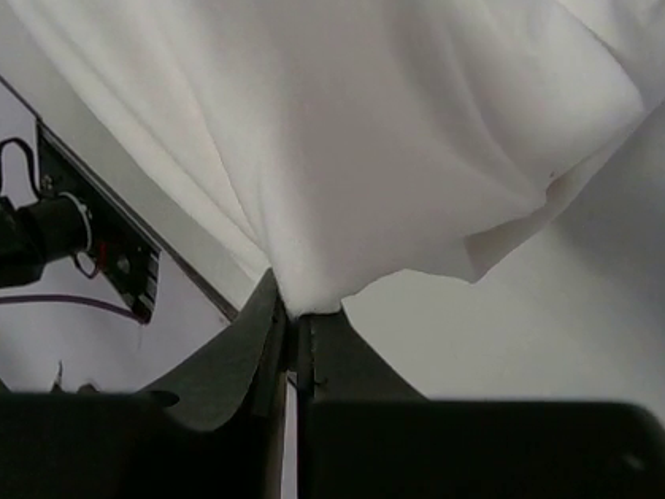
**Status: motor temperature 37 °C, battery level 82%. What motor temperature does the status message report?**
37 °C

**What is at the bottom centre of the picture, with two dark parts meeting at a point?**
It's the robot's black gripper, with its two fingers closed together.

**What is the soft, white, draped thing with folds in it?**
A piece of white cloth

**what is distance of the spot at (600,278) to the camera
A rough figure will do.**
12 inches.

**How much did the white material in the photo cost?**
The photo gives no way to tell what it cost.

